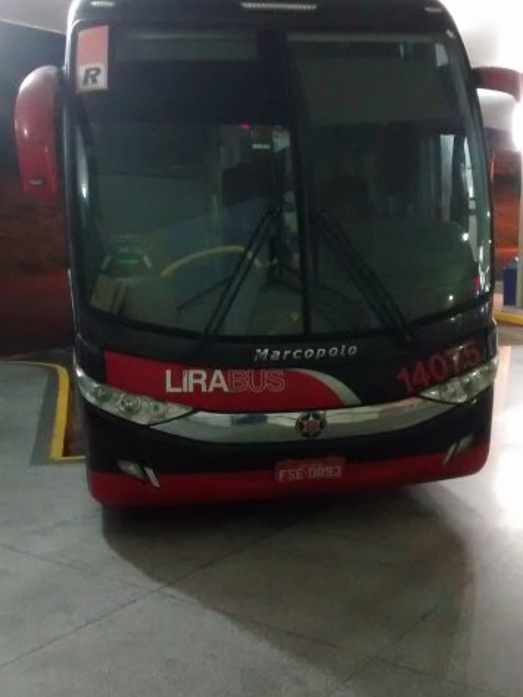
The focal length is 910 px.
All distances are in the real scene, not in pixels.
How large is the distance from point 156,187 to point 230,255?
552mm

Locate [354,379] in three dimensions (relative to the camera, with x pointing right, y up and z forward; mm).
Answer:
(493, -164, 4858)

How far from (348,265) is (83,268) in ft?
4.73

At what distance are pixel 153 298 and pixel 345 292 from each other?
1032mm

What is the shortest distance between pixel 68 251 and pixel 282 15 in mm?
1766

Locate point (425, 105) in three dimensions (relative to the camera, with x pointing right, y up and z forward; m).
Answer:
(0.93, 1.38, 5.21)

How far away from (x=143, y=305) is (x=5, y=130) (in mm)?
64673

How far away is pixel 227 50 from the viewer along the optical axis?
16.5 feet

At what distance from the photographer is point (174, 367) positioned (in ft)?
15.6

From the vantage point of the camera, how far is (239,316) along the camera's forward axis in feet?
15.9

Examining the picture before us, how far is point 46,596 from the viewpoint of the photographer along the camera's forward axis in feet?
14.8

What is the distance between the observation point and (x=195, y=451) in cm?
482

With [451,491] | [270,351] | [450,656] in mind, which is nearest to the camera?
[450,656]

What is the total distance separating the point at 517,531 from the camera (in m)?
5.37

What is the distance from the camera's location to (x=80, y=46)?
16.5ft

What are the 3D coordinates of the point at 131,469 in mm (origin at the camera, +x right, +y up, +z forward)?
(-701, -653, 4939)

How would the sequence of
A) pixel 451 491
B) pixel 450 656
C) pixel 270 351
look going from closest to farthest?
pixel 450 656
pixel 270 351
pixel 451 491

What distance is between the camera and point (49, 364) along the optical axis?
11279mm

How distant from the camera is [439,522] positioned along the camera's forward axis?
18.1 feet

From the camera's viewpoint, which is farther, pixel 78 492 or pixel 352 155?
pixel 78 492

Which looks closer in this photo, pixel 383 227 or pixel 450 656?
pixel 450 656

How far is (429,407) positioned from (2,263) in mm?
45952

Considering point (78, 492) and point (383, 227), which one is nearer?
point (383, 227)
